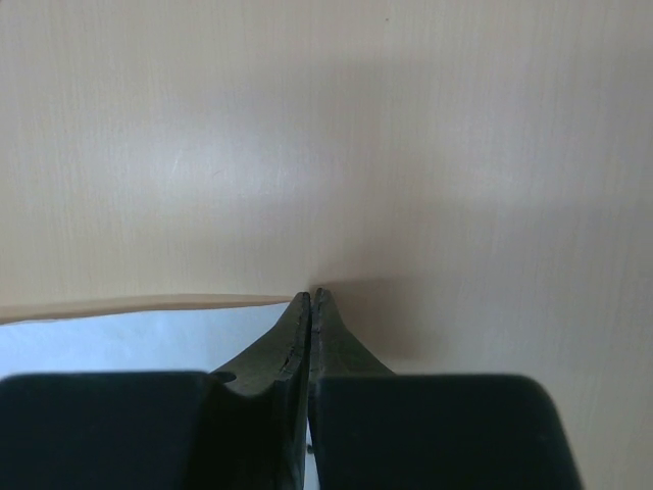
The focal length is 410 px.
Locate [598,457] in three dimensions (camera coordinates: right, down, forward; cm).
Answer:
(10.1, 7.8, 14.9)

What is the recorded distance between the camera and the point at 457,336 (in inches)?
5.80

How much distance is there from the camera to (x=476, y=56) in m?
0.127

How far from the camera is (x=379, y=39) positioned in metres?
0.130

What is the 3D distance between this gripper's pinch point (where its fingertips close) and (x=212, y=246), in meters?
0.044

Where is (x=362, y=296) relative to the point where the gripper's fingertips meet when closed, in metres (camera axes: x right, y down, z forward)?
(0.018, -0.001, 0.001)

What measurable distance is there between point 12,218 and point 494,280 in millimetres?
192

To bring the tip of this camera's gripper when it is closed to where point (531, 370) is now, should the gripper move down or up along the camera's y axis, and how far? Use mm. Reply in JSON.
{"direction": "down", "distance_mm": 25}

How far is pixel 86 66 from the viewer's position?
0.146m

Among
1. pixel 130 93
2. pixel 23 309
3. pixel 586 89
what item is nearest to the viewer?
pixel 586 89

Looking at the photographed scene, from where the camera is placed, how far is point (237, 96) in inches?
5.53

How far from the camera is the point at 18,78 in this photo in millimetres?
151

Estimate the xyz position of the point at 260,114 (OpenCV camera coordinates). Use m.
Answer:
(-0.024, -0.047, 0.141)

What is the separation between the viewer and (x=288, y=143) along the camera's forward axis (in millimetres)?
141

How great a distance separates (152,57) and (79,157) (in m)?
0.049

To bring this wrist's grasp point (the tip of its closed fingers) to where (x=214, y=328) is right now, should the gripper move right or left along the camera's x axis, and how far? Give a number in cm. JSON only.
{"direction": "left", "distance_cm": 4.0}

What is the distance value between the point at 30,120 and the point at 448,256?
16.6 centimetres

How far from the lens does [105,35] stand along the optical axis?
0.469 feet

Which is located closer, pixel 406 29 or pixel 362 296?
pixel 406 29

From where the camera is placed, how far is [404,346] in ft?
0.498

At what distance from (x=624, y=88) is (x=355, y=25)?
0.086 metres

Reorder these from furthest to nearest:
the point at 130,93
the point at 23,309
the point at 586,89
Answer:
the point at 23,309 > the point at 130,93 > the point at 586,89

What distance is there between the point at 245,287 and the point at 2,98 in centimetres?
11.8

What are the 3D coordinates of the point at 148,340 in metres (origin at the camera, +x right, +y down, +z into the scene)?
(-0.074, 0.038, 0.165)

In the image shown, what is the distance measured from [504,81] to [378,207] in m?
0.057
